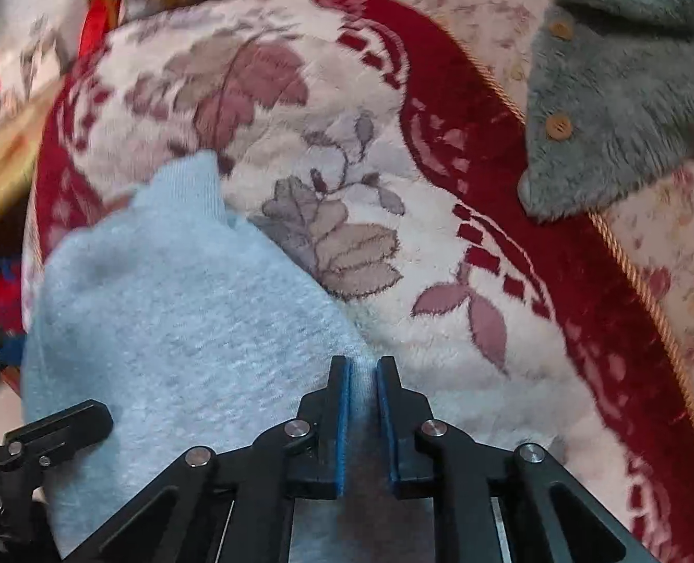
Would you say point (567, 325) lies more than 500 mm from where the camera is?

No

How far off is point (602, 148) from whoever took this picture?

188 mm

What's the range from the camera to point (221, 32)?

251 mm

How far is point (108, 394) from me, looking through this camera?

108 mm

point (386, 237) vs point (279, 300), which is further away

Point (386, 237)

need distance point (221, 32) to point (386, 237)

294 mm

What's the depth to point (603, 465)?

138 mm

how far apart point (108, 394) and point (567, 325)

302 mm

